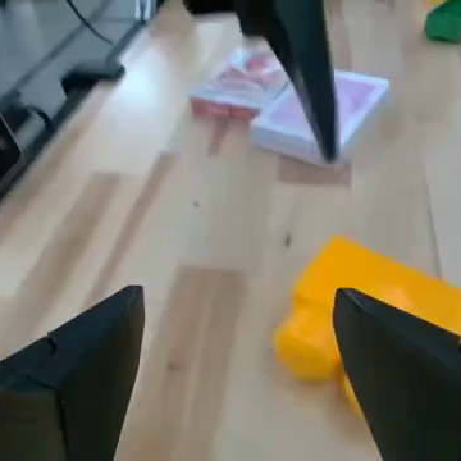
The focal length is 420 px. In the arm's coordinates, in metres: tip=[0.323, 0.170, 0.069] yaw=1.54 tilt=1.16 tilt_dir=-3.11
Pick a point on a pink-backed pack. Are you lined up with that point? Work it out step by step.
Pink-backed pack: at (282, 135)
Where the gripper would land if it went straight down: (256, 426)
Gap right in the image ≈ 0.035 m
Gap up in the image ≈ 0.177 m
Image right, in the arm's axes = (cos(yaw), sin(yaw)) = (cos(1.54), sin(1.54)) = (0.031, 1.000)
Image up, in the arm's axes = (-sin(yaw), cos(yaw)) = (-1.000, 0.031)
Move = gap right × image right + gap up × image up = 0.035 × (0.031, 1.000) + 0.177 × (-1.000, 0.031) = (-0.176, 0.040) m
New position = tip + move = (0.323, 0.170) + (-0.176, 0.040) = (0.147, 0.210) m
Distance to move = √((-0.176)² + 0.040²) = 0.180 m
Lined up (within 0.02 m)? 0.180 ≥ 0.02, so no
